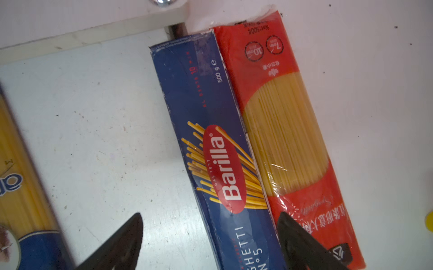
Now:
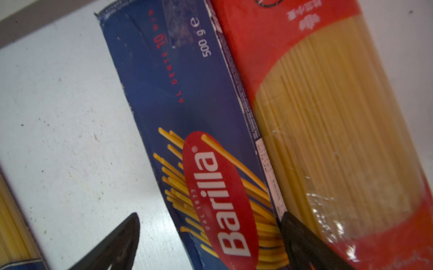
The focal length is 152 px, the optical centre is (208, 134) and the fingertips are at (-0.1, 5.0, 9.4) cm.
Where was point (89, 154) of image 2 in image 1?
[117, 142]
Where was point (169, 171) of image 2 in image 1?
[192, 149]
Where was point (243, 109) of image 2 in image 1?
[239, 115]
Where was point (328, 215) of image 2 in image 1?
[282, 178]
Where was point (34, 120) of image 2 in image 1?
[70, 112]
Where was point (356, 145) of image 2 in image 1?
[296, 139]
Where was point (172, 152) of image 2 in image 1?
[196, 137]
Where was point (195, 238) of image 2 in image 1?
[206, 194]
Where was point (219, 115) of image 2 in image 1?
[225, 116]
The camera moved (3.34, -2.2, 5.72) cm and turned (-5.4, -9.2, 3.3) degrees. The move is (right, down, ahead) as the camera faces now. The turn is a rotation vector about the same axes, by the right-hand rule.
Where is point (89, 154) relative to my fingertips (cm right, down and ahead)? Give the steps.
Same point in image 1: (117, 142)
Lens distortion: small
Without the rotation = (117, 142) rotated by (5.4, 9.2, -3.3) degrees = (148, 132)
Parallax in x = 148 − 89 = 59 px
Pixels from centre = 148 − 208 = -60 px
Depth = (focal length × move right − pixels from centre × move ahead) / parallax = (152 × 3.34 − (-60) × 5.72) / 59 = (507.68 − (-343.2)) / 59 = 850.88 / 59 = 14.4 cm
Right of the camera = (x − centre x) × depth / focal length = (89 − 208) × 14.4 / 152 = -11.3 cm
Down from the camera = (y − centre y) × depth / focal length = (154 − 134) × 14.4 / 152 = 1.9 cm
From the fingertips = (right, down, depth) − fingertips = (-11.3, 1.9, 14.4) − (-0.1, 5.0, 9.4) = (-11.2, -3.1, 5.0) cm
Is that point where the fingertips would close? no
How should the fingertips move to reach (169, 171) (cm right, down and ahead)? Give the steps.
Same point in image 1: (192, 149)
Lens distortion: small
Without the rotation = (192, 149) rotated by (5.4, 9.2, -3.3) degrees = (217, 135)
Parallax in x = 217 − 169 = 48 px
Pixels from centre = 217 − 208 = 9 px
Depth = (focal length × move right − pixels from centre × move ahead) / parallax = (152 × 3.34 − 9 × 5.72) / 48 = (507.68 − 51.48) / 48 = 456.2 / 48 = 9.5 cm
Right of the camera = (x − centre x) × depth / focal length = (169 − 208) × 9.5 / 152 = -2.4 cm
Down from the camera = (y − centre y) × depth / focal length = (171 − 134) × 9.5 / 152 = 2.3 cm
From the fingertips = (right, down, depth) − fingertips = (-2.4, 2.3, 9.5) − (-0.1, 5.0, 9.4) = (-2.3, -2.7, 0.1) cm
Is that point where the fingertips would close? no
